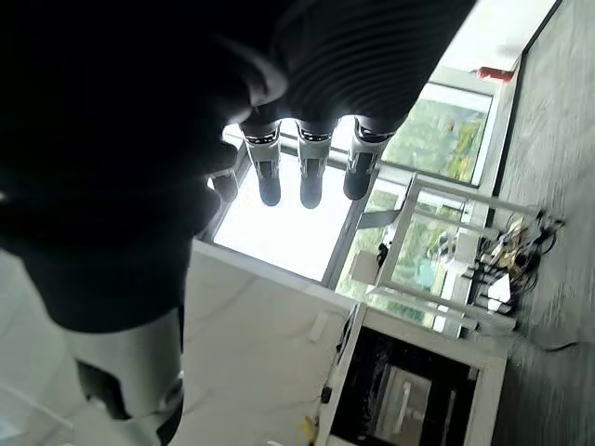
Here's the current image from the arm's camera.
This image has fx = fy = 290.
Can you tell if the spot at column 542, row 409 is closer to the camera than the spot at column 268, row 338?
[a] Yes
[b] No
a
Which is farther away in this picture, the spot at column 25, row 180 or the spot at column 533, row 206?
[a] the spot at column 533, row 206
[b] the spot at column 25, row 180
a
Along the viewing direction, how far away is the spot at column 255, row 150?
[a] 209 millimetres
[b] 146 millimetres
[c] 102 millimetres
b
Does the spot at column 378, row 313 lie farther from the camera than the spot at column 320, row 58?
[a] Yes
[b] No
a
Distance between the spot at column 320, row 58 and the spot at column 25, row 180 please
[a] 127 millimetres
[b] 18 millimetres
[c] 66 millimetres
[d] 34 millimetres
c
